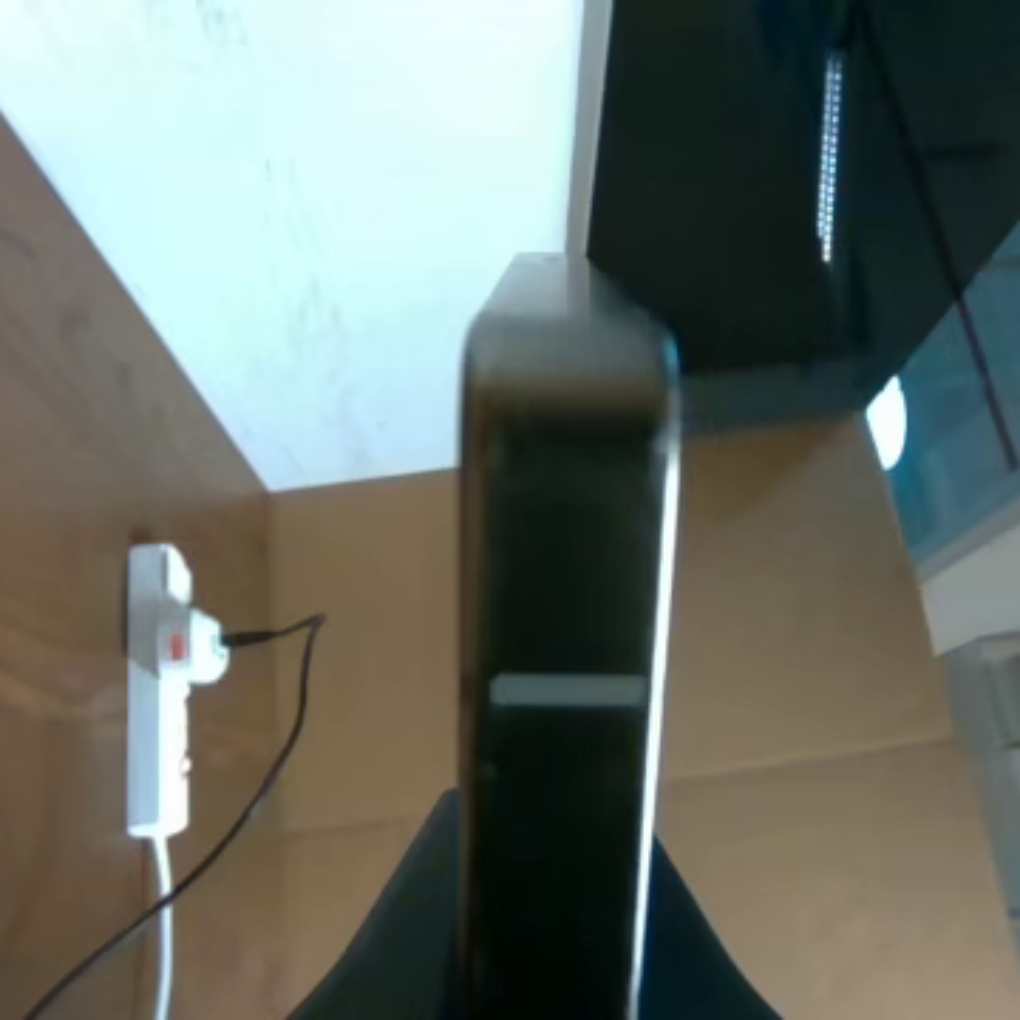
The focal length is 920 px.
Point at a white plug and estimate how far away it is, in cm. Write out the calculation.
Pixel: (179, 655)
Edges: (175, 550), (179, 828)
Size in the image = √((179 − 175)² + (828 − 550)²) = 278 px
Physical size ≈ 19.9 cm
Depth = focal length × physical size / size in the image = 920 × 19.9 / 278 = 65.9 cm
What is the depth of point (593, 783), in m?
0.060
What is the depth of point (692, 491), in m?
1.143
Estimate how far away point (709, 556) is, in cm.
111.7
